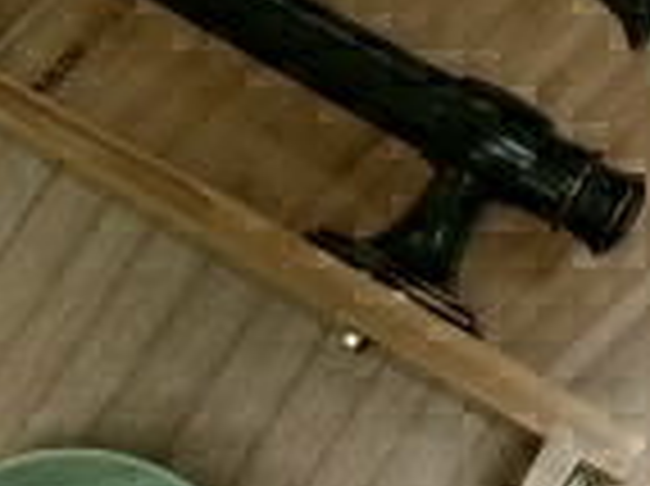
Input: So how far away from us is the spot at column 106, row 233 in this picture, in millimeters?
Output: Roughly 427 mm.
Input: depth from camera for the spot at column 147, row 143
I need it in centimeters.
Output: Roughly 44.8 cm.
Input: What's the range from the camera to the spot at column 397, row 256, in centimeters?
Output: Roughly 34.6 cm.
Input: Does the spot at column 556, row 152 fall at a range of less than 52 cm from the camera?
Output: Yep.
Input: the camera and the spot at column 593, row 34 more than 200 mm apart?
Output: Yep.
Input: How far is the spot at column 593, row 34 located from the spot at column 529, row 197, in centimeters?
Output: Roughly 10.1 cm.
